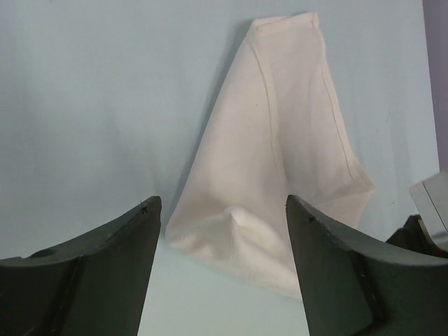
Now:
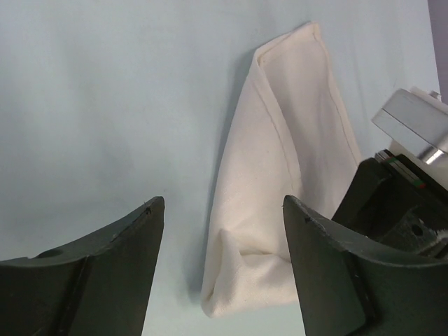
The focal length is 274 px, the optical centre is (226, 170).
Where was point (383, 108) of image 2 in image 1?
moved
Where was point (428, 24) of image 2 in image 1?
[423, 57]
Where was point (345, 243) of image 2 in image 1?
on the gripper
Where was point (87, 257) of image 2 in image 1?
on the gripper
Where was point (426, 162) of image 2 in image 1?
moved
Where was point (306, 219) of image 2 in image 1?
on the gripper
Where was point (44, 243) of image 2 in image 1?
hidden
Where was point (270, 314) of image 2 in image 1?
out of view
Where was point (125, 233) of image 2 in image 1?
on the gripper
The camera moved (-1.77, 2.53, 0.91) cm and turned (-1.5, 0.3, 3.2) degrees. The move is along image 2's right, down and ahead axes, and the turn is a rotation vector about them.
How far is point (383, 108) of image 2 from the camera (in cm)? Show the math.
Match in image 1: it moved, so can't triangulate
Depth: about 15.7 cm
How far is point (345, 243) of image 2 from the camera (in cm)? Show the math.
Match in image 1: it moves with the camera, so can't triangulate
Depth: about 8.2 cm
